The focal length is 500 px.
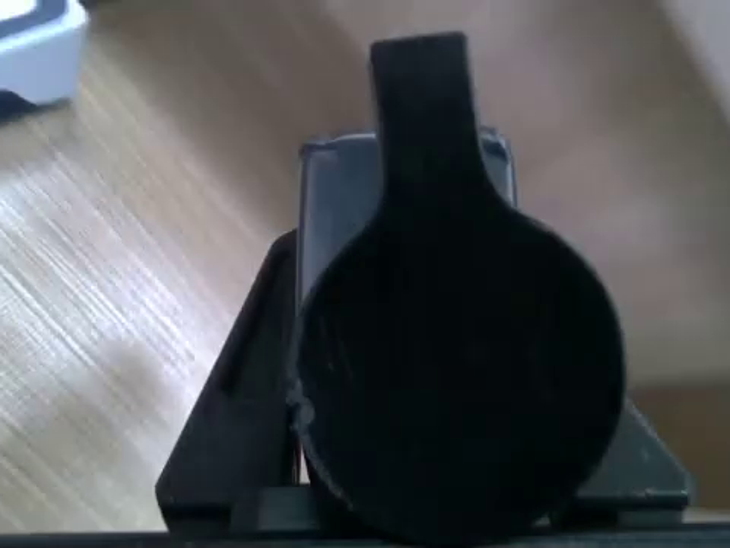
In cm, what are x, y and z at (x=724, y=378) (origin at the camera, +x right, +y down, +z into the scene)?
(29.8, 8.7, 42.6)

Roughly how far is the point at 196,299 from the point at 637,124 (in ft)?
1.023

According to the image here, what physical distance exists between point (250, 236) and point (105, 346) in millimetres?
108

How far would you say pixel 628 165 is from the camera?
1.199ft

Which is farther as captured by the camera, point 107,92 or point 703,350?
point 703,350

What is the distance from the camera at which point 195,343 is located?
26.2 cm

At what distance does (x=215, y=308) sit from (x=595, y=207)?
0.977ft

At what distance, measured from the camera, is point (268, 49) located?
1.223ft

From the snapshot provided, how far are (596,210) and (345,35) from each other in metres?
0.250

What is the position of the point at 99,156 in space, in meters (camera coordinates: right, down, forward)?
(-0.146, -0.065, 0.262)

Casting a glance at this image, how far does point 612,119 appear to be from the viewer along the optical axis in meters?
0.353

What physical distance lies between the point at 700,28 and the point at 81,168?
0.292m

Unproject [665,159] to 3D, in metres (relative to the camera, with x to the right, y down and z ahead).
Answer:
(0.206, -0.079, 0.350)

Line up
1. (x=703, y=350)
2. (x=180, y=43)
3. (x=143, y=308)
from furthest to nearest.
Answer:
(x=703, y=350) > (x=180, y=43) > (x=143, y=308)

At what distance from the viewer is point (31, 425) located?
20.5cm

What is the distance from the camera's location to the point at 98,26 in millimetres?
286

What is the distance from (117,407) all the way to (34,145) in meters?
0.140

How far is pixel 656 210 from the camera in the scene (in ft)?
1.227

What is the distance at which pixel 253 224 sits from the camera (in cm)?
31.0

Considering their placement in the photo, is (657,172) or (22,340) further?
(657,172)

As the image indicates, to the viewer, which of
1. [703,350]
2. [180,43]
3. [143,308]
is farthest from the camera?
[703,350]

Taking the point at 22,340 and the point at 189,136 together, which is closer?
the point at 22,340

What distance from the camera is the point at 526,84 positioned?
1.208 ft
